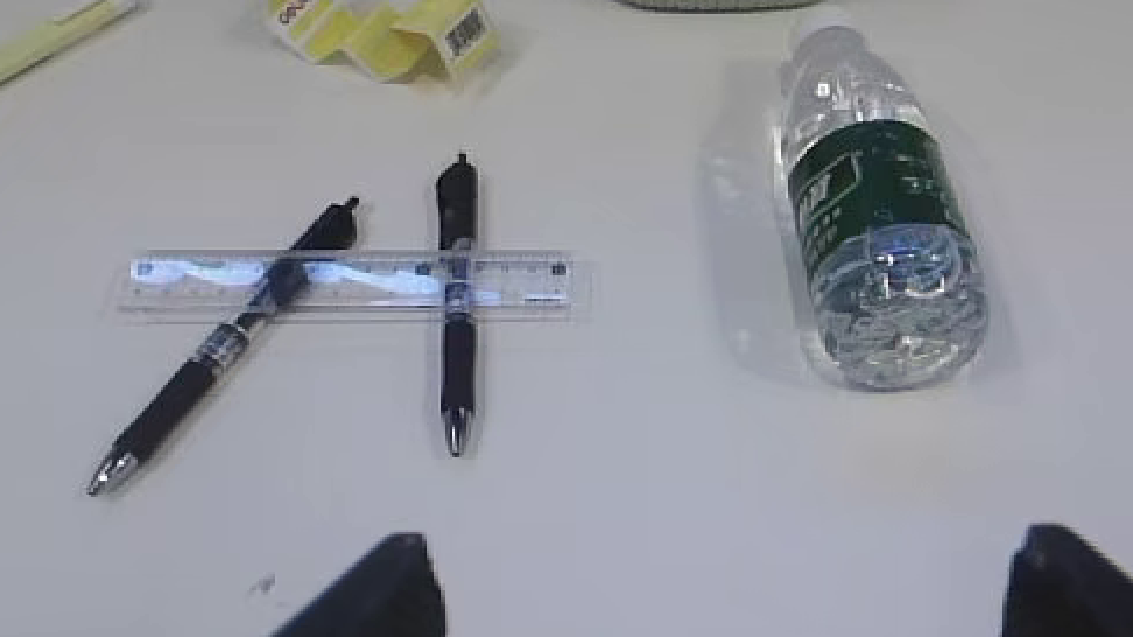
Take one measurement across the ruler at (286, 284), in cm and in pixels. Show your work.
Actual size ~ 17.6 cm
Edge pixels: (117, 284), (588, 284)
Apparent size = 588 - 117 = 471 px
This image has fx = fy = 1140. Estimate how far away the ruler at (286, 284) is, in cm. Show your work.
Distance from the camera = focal length * actual size / apparent size = 1140 * 17.6 / 471 = 42.6 cm
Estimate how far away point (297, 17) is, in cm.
52.0
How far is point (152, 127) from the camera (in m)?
0.490
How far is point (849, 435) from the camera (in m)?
0.406
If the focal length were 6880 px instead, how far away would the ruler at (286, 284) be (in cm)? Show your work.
Distance from the camera = focal length * actual size / apparent size = 6880 * 17.6 / 471 = 257.1 cm
